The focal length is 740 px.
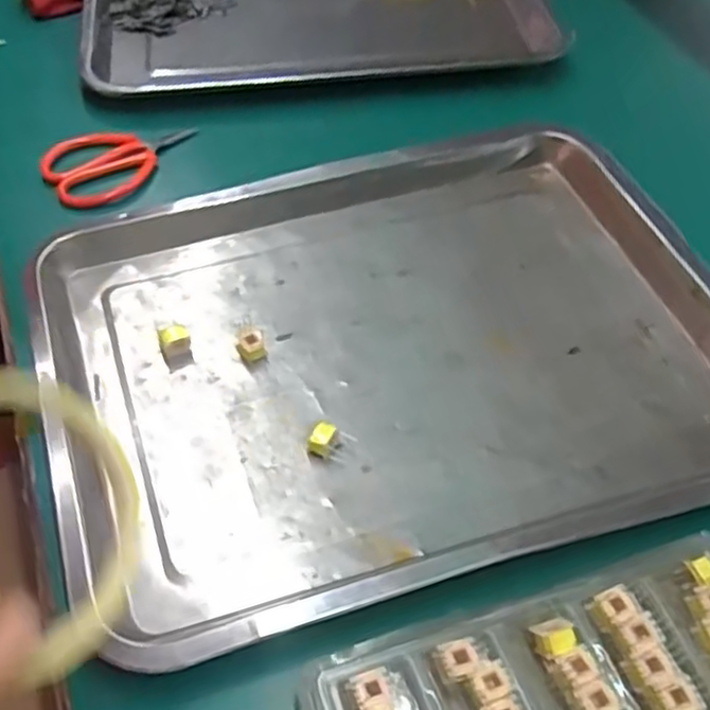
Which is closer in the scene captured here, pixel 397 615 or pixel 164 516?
pixel 397 615

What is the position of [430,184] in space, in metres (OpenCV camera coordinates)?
(0.049, -0.113, 0.511)

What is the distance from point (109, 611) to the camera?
0.753 ft

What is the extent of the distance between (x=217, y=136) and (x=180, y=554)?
350 millimetres

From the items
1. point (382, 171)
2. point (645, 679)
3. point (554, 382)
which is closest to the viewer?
point (645, 679)

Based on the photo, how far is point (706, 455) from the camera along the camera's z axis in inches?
15.92

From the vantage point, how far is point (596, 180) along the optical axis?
51.6 centimetres

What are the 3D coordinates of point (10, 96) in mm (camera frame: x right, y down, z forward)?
(-293, -217, 609)

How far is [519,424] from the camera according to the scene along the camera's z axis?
40.8cm

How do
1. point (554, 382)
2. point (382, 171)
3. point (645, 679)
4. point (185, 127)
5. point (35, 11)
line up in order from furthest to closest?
point (35, 11) > point (185, 127) > point (382, 171) > point (554, 382) > point (645, 679)

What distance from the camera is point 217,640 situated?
11.59 inches

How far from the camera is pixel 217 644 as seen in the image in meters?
0.29

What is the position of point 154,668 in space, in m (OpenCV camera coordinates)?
(-0.082, 0.128, 0.286)

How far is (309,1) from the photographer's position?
70.3 cm

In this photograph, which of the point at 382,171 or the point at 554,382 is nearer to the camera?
the point at 554,382

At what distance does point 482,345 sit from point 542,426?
0.06 m

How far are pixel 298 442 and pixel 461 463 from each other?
87mm

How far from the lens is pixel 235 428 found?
0.39 metres

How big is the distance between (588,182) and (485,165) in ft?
0.23

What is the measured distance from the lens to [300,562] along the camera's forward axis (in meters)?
0.34

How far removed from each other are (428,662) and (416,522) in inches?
2.81

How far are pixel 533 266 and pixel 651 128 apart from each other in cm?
40.2

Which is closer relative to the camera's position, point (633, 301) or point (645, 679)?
point (645, 679)
